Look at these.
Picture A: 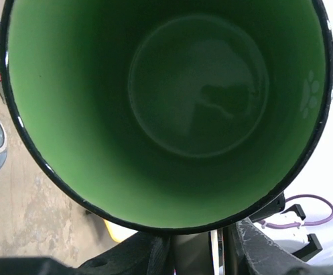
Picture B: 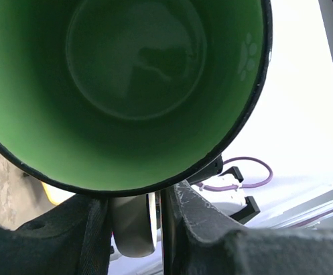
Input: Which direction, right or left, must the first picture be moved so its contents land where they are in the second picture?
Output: Left
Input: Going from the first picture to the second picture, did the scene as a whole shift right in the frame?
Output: No
